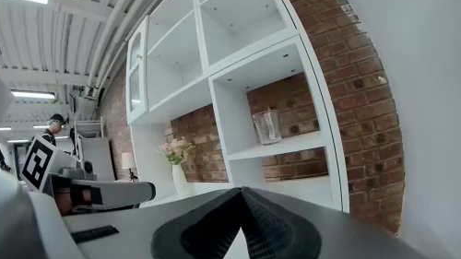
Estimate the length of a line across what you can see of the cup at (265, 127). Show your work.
Real span ≈ 7.1 cm
Edge pixels: (255, 130), (278, 124)
Apparent span = √((278 - 255)² + (130 - 124)²) = 24 px
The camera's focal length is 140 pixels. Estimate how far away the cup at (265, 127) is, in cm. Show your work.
Distance from the camera = focal length · real span / apparent span = 140 · 7.1 / 24 = 41.4 cm
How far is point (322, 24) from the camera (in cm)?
51.7
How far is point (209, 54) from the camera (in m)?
0.440
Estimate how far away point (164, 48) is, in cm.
64.5
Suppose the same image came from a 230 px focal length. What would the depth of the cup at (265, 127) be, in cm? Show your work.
Distance from the camera = focal length · real span / apparent span = 230 · 7.1 / 24 = 68.0 cm
